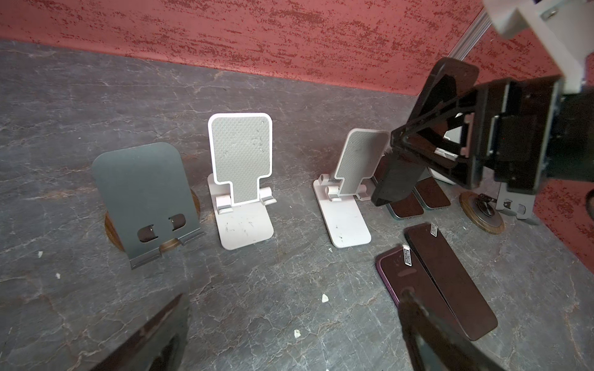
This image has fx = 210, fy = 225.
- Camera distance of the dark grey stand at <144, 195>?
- 197 mm
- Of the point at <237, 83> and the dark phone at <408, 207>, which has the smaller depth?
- the dark phone at <408, 207>
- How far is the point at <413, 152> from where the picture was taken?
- 196 mm
